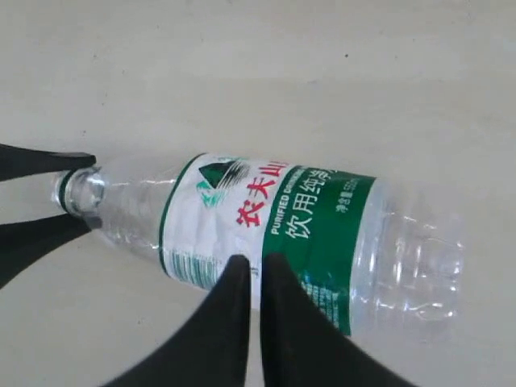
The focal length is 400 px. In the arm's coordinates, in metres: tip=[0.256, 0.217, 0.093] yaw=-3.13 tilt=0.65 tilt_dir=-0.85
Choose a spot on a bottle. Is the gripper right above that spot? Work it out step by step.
Bottle: pixel (322, 218)
Where the gripper would land: (294, 271)
Error right in the picture: about 0.011 m
Error up in the picture: about 0.021 m
Picture right, in the arm's axes = (cos(yaw), sin(yaw)) = (cos(-3.13), sin(-3.13)) = (-1.000, -0.012)
Picture up, in the arm's axes = (-sin(yaw), cos(yaw)) = (0.012, -1.000)
Move = error right * picture right + error up * picture up = 0.011 * (-1.000, -0.012) + 0.021 * (0.012, -1.000) = (-0.011, -0.021) m
Target = tip + move = (0.256, 0.217) + (-0.011, -0.021) = (0.245, 0.196) m
Length of the move = sqrt((-0.011)^2 + (-0.021)^2) = 0.024 m
Lined up (within 0.02 m)? 0.024 >= 0.02, so no
